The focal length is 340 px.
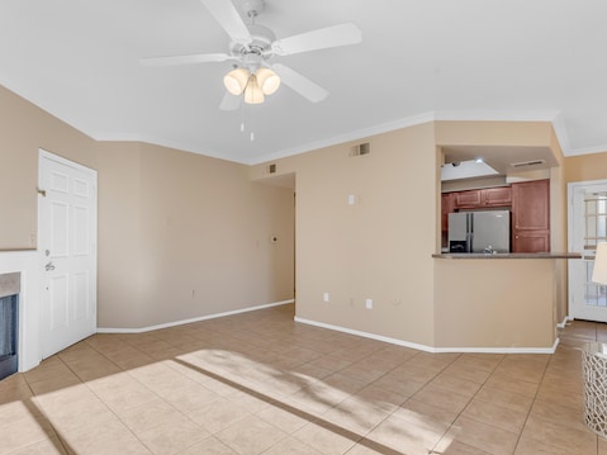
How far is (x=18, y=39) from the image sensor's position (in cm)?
227

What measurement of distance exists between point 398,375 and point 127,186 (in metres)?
3.92

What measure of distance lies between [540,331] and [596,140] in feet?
9.86

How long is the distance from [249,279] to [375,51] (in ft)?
13.8

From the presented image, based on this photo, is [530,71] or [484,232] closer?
[530,71]

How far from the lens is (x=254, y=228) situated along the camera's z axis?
19.7 ft

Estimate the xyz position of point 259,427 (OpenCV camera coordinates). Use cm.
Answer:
(-30, 133, 219)

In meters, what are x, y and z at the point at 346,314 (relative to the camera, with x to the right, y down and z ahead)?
(0.55, 1.18, 4.61)

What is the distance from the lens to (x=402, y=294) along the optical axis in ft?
13.5

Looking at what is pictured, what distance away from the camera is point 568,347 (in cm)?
417

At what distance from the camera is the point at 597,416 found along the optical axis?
2348mm

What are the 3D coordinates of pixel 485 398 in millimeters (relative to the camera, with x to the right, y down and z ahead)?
(1401, 1336, 2755)

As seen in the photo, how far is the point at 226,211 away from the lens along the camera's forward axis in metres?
5.53

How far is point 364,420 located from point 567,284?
492 centimetres

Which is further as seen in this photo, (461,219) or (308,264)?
(461,219)

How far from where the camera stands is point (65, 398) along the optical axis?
8.01 ft

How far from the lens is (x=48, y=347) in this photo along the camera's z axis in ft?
10.7

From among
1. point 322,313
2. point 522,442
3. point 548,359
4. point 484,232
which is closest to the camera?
point 522,442

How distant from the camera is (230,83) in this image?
2.06 m

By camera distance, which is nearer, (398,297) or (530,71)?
(530,71)

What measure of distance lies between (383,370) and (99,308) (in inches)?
141

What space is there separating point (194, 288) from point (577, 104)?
5.12 meters

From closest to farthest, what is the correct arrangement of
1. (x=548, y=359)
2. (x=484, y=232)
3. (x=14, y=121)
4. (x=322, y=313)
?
(x=14, y=121)
(x=548, y=359)
(x=322, y=313)
(x=484, y=232)
